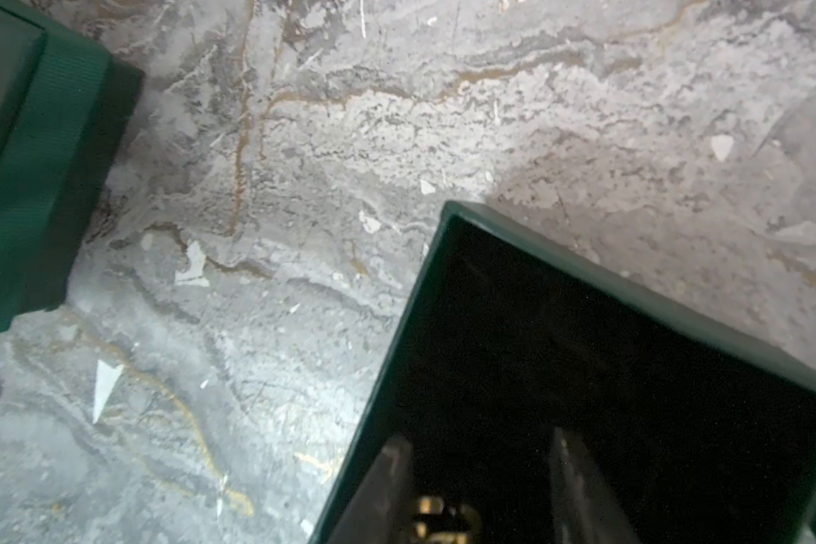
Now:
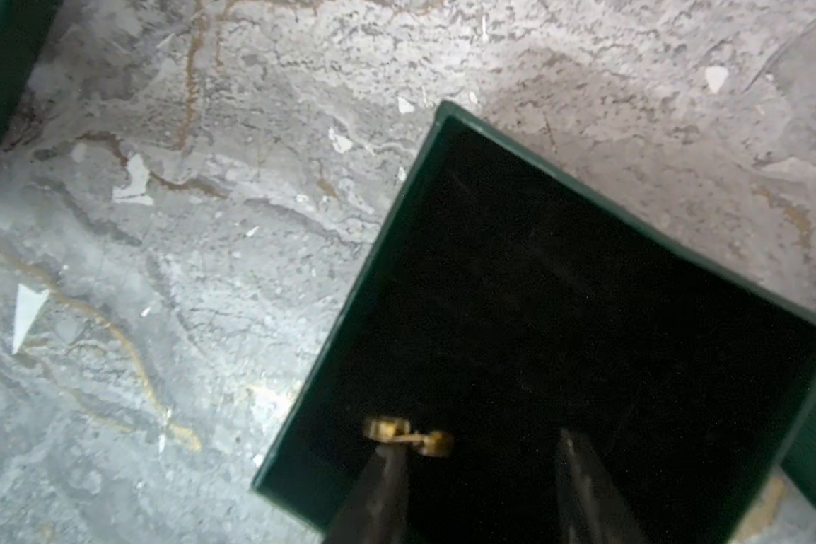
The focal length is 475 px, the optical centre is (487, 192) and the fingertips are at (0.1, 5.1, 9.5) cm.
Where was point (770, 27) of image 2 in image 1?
[773, 95]
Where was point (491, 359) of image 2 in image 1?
[513, 435]
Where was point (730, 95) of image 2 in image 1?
[737, 163]
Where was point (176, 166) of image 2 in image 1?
[228, 251]
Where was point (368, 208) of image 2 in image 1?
[397, 284]
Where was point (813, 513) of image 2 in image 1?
out of view
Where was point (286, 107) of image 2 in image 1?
[321, 193]
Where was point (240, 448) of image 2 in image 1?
[288, 512]
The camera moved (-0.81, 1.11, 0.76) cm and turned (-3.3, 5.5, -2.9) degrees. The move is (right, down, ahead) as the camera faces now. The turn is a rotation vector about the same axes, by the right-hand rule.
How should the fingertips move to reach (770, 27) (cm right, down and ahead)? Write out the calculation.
Match in image 1: (773, 95)
Lens distortion: small, but non-square pixels can throw off triangulation
Depth by eye ≈ 11.6 cm
Right of the camera ≈ 6.9 cm
Down from the camera ≈ -3.8 cm
Offset = (right, down, depth) − fingertips = (6.9, -3.8, 11.6) − (0.1, 5.1, 9.5) = (6.8, -8.9, 2.1) cm
Would closing now pinch that exact spot? no
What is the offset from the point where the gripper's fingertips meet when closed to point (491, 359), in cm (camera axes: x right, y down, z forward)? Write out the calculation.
Match in image 1: (513, 435)
Lens distortion: small, but non-square pixels can throw off triangulation
Depth by eye ≈ 11.8 cm
Right of the camera ≈ 0.1 cm
Down from the camera ≈ 3.9 cm
Offset = (right, down, depth) − fingertips = (0.1, 3.9, 11.8) − (0.1, 5.1, 9.5) = (0.0, -1.2, 2.3) cm
Would closing now pinch that exact spot? no
